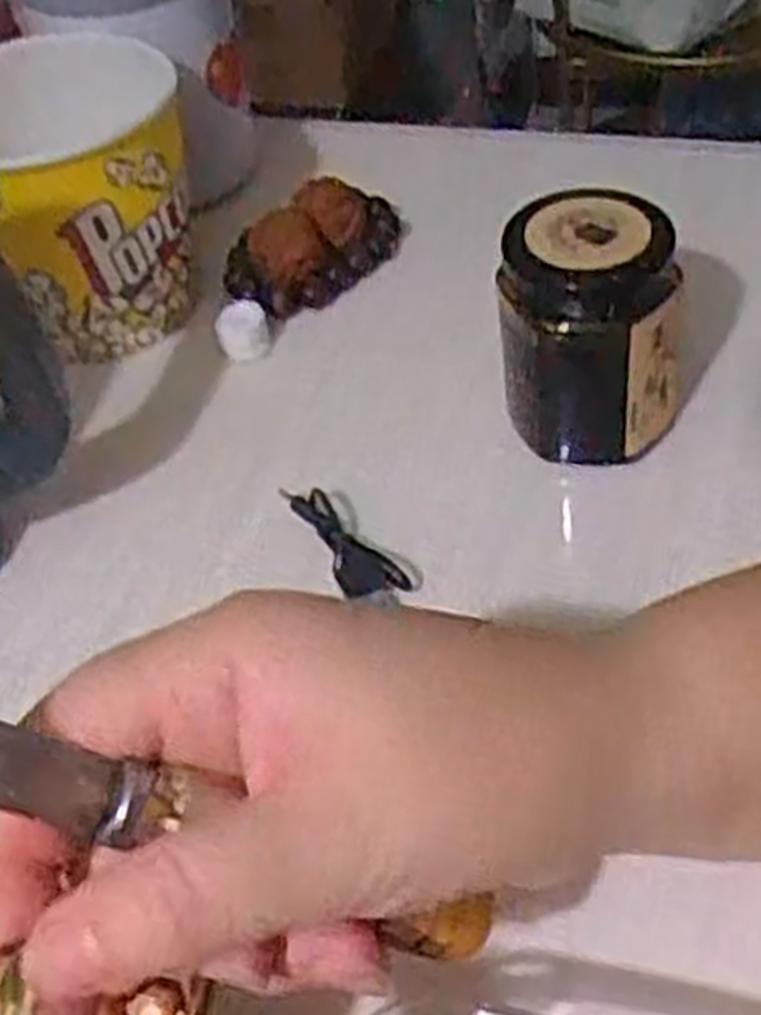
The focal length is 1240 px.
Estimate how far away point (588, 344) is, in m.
0.423
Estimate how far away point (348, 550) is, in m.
0.435
